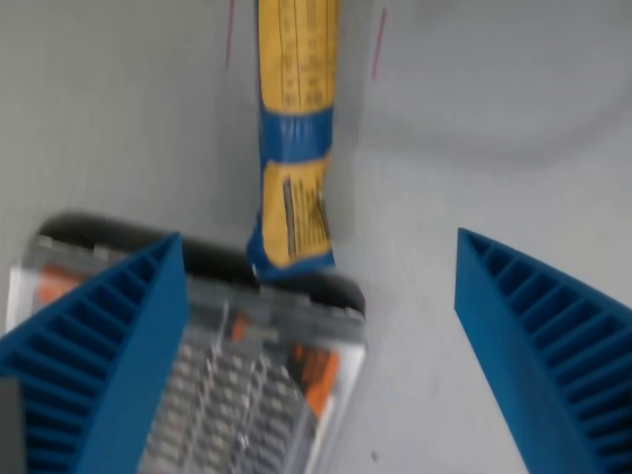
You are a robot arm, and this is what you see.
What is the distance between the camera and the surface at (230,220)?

33.3 cm

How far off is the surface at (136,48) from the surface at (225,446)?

20.4 cm

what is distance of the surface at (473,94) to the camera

30.9 cm

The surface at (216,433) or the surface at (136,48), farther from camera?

the surface at (216,433)

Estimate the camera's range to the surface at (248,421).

35.5 cm

